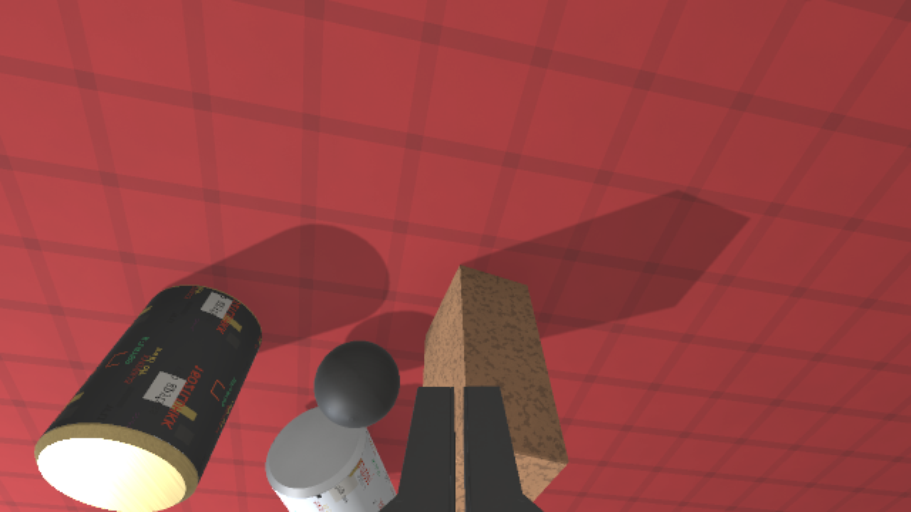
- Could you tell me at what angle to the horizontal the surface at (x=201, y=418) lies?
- 90°
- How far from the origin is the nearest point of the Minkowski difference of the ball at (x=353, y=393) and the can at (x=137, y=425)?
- 42 millimetres
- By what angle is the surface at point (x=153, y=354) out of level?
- 90°
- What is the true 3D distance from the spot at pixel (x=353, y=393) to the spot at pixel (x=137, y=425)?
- 110 millimetres
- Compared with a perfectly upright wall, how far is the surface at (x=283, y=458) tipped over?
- 0°
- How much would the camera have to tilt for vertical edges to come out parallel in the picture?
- 55°
